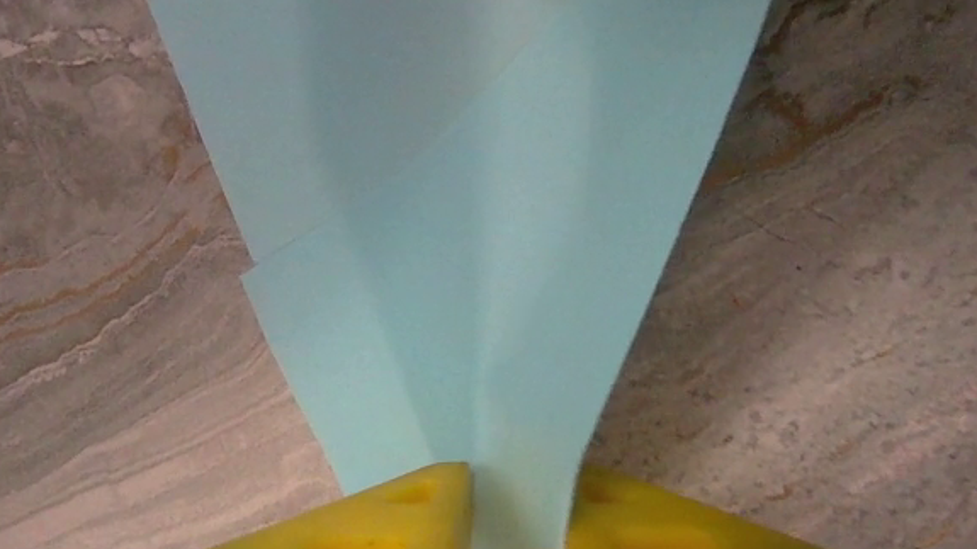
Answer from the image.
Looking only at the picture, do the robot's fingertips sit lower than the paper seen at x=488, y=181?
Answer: Yes
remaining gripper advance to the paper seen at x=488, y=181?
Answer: About 2.6 centimeters
